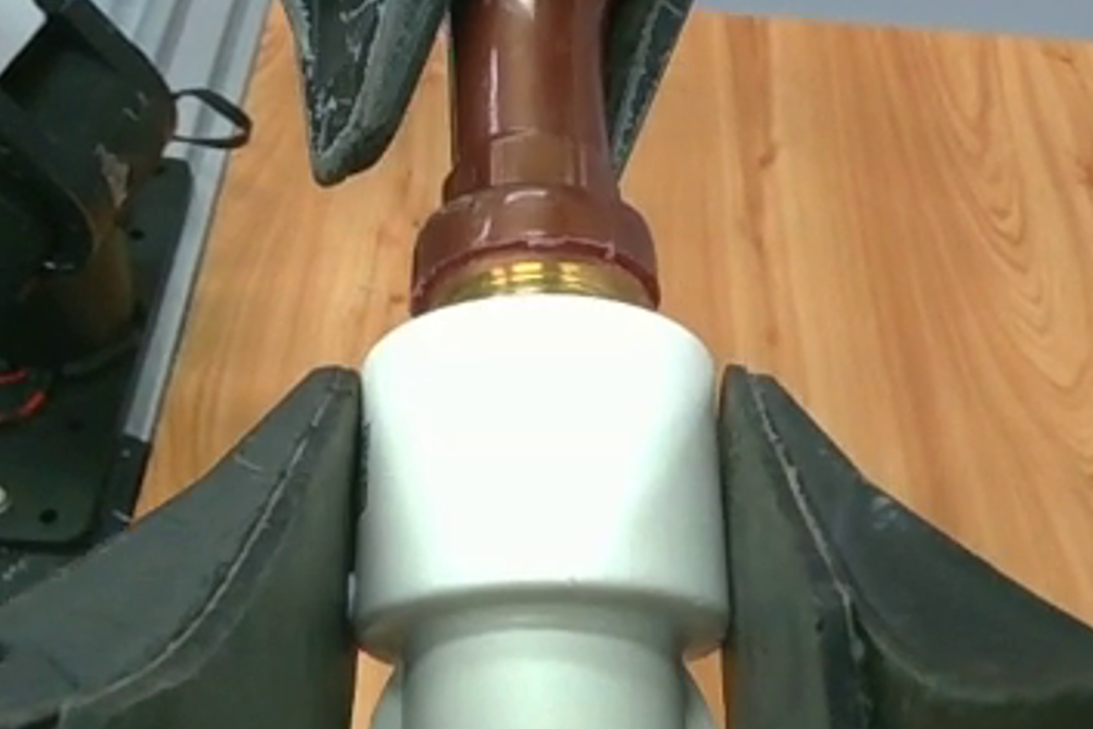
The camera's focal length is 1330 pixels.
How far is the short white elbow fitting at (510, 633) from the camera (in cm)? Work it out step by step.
Real size ≈ 3.4 cm
Opposite edges: (356, 633), (724, 633)
Size in pixels = 724 − 356 = 368 px
Depth = focal length × real size ÷ size in pixels = 1330 × 3.4 ÷ 368 = 12.3 cm
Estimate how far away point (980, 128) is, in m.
0.676
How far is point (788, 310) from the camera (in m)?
0.585
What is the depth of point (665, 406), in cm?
12.5
